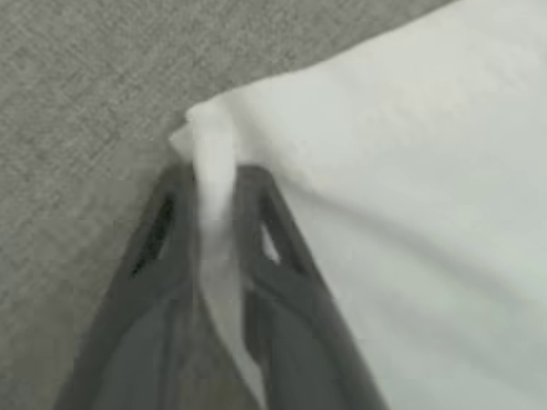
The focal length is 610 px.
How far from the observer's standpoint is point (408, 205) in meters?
0.10

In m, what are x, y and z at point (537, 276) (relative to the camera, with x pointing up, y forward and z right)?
(-0.012, 0.108, 0.045)

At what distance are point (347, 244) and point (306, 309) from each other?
0.097 feet

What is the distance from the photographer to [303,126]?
102mm

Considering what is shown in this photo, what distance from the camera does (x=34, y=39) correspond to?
0.321 feet

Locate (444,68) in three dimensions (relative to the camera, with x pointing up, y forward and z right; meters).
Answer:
(0.025, 0.110, 0.031)

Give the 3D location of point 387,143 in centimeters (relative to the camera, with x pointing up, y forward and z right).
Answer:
(1.1, 10.6, 2.0)

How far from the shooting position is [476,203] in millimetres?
108

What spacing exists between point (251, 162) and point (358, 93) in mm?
22

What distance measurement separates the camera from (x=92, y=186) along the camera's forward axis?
9.7 centimetres

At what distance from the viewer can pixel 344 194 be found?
0.341 feet

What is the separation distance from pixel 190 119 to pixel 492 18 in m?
0.06

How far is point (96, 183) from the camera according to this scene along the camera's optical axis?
0.319ft

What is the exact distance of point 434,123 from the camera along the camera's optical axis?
109mm

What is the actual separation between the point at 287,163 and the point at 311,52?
0.02 m

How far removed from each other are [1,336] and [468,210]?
79mm

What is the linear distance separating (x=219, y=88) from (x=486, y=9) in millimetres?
53

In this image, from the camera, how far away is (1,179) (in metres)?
0.10
